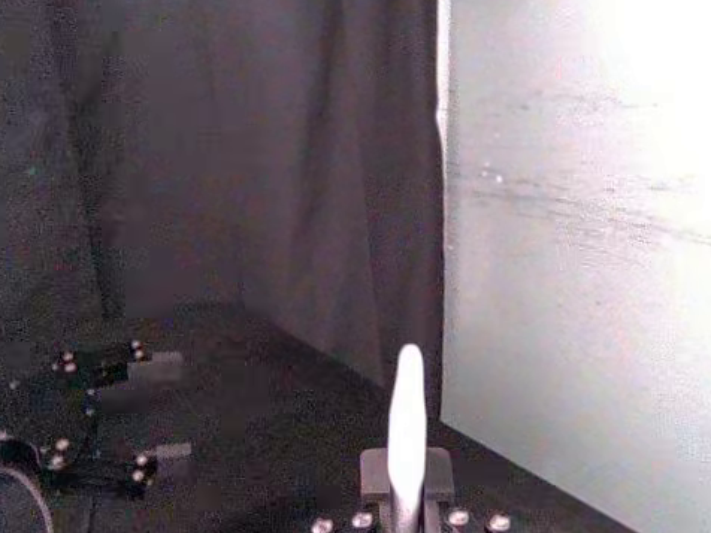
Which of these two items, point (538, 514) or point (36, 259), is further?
point (36, 259)

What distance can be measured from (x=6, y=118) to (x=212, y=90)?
0.809 feet

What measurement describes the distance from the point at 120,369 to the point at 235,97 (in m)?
0.50

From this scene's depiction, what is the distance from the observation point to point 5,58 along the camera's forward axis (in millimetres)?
663

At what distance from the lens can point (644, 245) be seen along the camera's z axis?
67.0 centimetres

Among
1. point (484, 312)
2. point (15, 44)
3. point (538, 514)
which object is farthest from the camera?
point (484, 312)

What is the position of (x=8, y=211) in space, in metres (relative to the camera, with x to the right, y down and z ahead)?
(-0.422, -0.067, 0.713)

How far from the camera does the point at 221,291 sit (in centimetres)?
88.0

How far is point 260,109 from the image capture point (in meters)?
0.81

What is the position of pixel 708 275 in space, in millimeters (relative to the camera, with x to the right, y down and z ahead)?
(378, 10, 621)

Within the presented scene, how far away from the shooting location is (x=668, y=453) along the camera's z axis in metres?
0.69

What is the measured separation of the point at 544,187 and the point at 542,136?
0.07 m

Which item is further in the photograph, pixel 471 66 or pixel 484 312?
pixel 484 312

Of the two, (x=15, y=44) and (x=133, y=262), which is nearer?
(x=15, y=44)

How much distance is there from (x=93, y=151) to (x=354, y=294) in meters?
0.42

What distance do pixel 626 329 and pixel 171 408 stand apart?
0.53 m

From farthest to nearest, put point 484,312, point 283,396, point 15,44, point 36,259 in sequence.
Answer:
point 484,312, point 36,259, point 15,44, point 283,396

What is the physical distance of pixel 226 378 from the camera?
642 mm

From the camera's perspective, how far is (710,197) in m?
0.60

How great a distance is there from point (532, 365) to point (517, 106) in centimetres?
35.7

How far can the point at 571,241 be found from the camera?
74.3 centimetres

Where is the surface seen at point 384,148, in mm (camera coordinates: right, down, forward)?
(43, -174, 859)

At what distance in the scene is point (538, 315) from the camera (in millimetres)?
804
